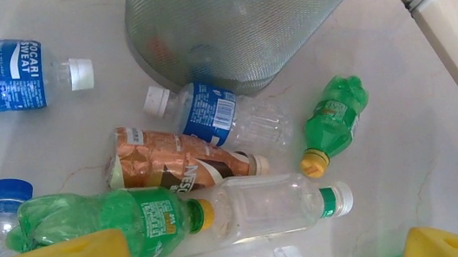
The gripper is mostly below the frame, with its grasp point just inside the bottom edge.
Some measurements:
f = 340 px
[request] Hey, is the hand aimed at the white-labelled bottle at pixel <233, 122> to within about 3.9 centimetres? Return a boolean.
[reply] false
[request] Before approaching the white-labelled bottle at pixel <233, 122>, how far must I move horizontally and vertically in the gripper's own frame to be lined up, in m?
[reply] 0.030 metres left; 0.084 metres down
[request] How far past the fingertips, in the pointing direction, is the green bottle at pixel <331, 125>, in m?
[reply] 0.297 metres
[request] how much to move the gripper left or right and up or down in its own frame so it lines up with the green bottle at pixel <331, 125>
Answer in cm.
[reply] 8.2 centimetres right; 11.1 centimetres down
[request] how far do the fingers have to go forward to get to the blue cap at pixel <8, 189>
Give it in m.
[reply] 0.143 metres
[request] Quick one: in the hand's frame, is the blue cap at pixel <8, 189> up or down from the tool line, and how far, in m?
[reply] 0.091 metres down
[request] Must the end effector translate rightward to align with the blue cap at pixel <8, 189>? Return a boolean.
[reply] false
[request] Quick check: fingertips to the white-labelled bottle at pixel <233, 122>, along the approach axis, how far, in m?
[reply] 0.248 metres
